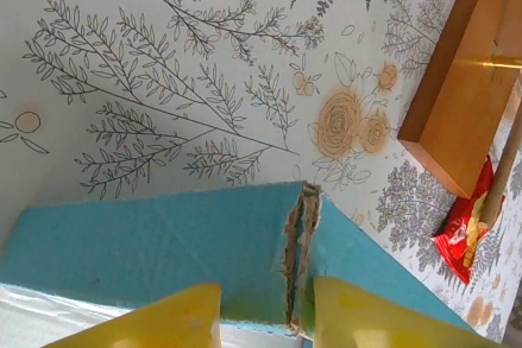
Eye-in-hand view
### left shift needed to align gripper with the brown-orange wooden block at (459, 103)?
no

### Is the fingertip distance to the red crinkled snack packet shorter than 80 cm?
yes

### How far should I advance the hand so its fingertips are level with the brown-orange wooden block (cm)? Digits only.
26.3

